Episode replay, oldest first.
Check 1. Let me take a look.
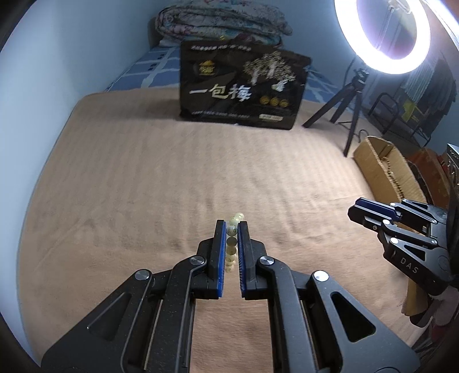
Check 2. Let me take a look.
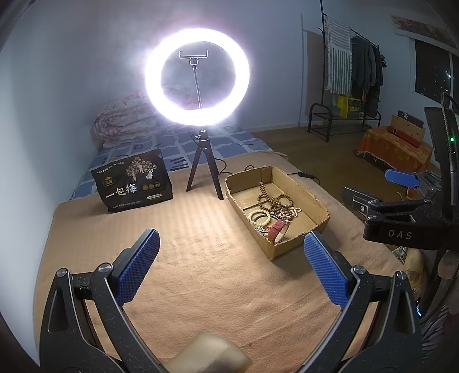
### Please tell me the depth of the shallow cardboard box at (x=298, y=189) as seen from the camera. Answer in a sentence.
The camera depth at the shallow cardboard box at (x=298, y=189) is 45.4 cm.

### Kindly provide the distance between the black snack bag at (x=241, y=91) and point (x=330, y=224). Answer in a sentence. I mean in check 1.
The vector from the black snack bag at (x=241, y=91) to point (x=330, y=224) has a length of 27.2 cm.

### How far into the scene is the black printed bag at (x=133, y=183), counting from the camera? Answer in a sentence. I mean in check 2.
The black printed bag at (x=133, y=183) sits 47.8 cm from the camera.

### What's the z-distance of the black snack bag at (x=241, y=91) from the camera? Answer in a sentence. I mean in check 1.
In camera coordinates, the black snack bag at (x=241, y=91) has a depth of 29.4 cm.

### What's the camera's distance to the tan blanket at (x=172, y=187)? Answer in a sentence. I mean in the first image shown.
Looking through the camera, the tan blanket at (x=172, y=187) is about 23.2 cm away.

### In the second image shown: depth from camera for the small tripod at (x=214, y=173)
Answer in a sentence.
The small tripod at (x=214, y=173) is at a depth of 51.2 cm.

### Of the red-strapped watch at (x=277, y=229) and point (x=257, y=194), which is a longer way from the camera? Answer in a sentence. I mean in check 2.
Out of the red-strapped watch at (x=277, y=229) and point (x=257, y=194), the one further from the camera is point (x=257, y=194).

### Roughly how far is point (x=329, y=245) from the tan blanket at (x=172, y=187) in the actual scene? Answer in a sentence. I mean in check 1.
Going straight from point (x=329, y=245) to the tan blanket at (x=172, y=187) covers 23.7 cm.

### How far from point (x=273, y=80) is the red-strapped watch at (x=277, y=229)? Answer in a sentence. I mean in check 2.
The distance of the red-strapped watch at (x=277, y=229) from point (x=273, y=80) is about 190.7 cm.

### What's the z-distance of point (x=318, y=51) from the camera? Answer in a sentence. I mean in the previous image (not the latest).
The camera sees point (x=318, y=51) at a depth of 116.8 cm.

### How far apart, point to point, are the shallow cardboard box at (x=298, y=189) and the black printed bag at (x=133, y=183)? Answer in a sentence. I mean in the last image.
The distance separating the shallow cardboard box at (x=298, y=189) and the black printed bag at (x=133, y=183) is roughly 47.7 cm.

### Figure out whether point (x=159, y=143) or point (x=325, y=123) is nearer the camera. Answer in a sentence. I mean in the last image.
Of the two, point (x=325, y=123) and point (x=159, y=143), the one nearest the camera is point (x=159, y=143).

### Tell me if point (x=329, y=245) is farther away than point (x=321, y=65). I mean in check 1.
no

